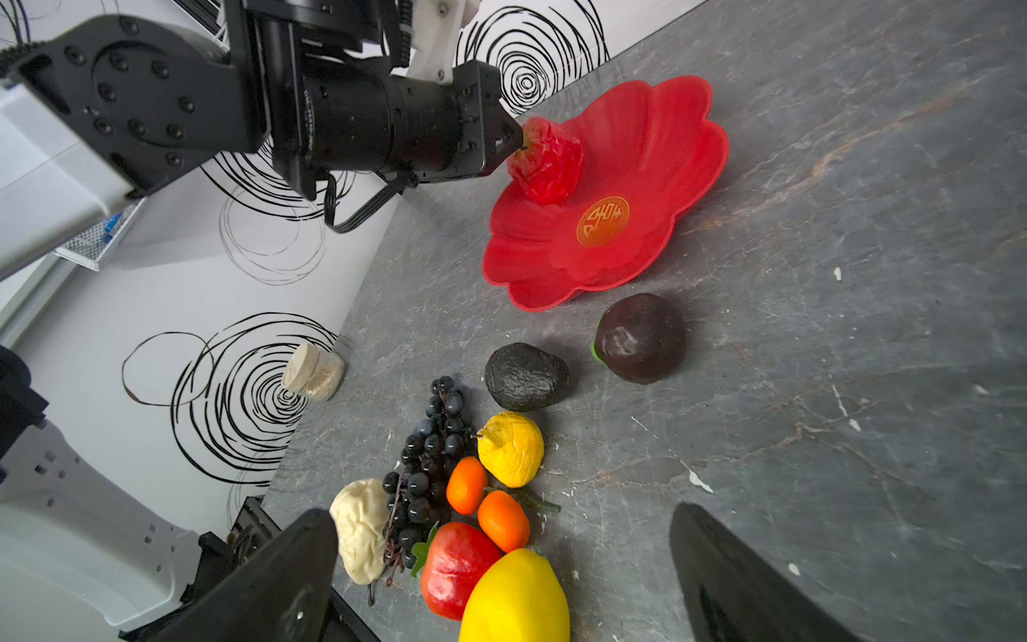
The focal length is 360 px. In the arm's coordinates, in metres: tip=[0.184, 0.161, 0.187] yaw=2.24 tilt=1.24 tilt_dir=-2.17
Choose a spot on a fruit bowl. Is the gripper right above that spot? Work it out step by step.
Fruit bowl: at (656, 139)
Where the gripper would land: (707, 571)
Offset right in the image ≈ 0.070 m (measured parallel to the ground, though from here the point appears left of the landing spot)
Offset up in the image ≈ 0.336 m
Image right, in the arm's axes = (cos(yaw), sin(yaw)) = (cos(2.24), sin(2.24)) = (-0.620, 0.784)
Image up, in the arm's axes = (-sin(yaw), cos(yaw)) = (-0.784, -0.620)
Move = offset right × image right + offset up × image up = 0.070 × (-0.620, 0.784) + 0.336 × (-0.784, -0.620) = (-0.307, -0.153) m
New position = tip + move = (0.184, 0.161) + (-0.307, -0.153) = (-0.123, 0.008) m
Length of the move = √((-0.307)² + (-0.153)²) = 0.343 m
Lined up (within 0.02 m)? 0.343 ≥ 0.02, so no
